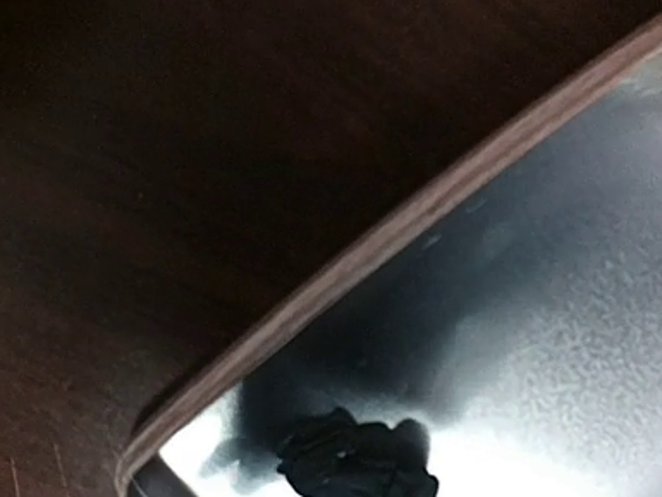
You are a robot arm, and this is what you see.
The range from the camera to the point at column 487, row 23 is 11.1 centimeters.
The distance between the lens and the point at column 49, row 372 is 11.4 centimeters.
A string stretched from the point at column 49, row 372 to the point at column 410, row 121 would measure 9.1 centimeters.
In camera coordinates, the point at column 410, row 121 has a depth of 11.3 centimeters.
